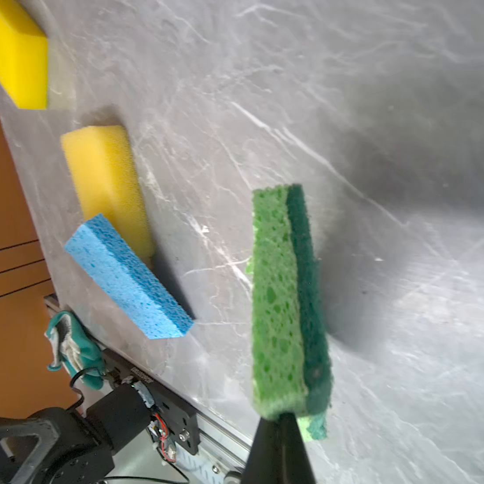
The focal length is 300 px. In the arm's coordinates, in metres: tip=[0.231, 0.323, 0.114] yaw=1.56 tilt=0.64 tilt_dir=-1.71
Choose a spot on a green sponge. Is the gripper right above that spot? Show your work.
Green sponge: at (279, 297)
Spot straight below the gripper: (377, 294)
Error right in the image ≈ -0.008 m
Error up in the image ≈ 0.034 m
Image right, in the arm's axes = (cos(yaw), sin(yaw)) = (cos(1.56), sin(1.56)) = (0.011, 1.000)
Image up, in the arm's axes = (-sin(yaw), cos(yaw)) = (-1.000, 0.011)
Move = error right · image right + error up · image up = -0.008 · (0.011, 1.000) + 0.034 · (-1.000, 0.011) = (-0.034, -0.008) m
Target = tip + move = (0.231, 0.323) + (-0.034, -0.008) = (0.197, 0.315) m
Length of the move = √((-0.034)² + (-0.008)²) = 0.035 m
Lined up (within 0.02 m)? 0.035 ≥ 0.02, so no
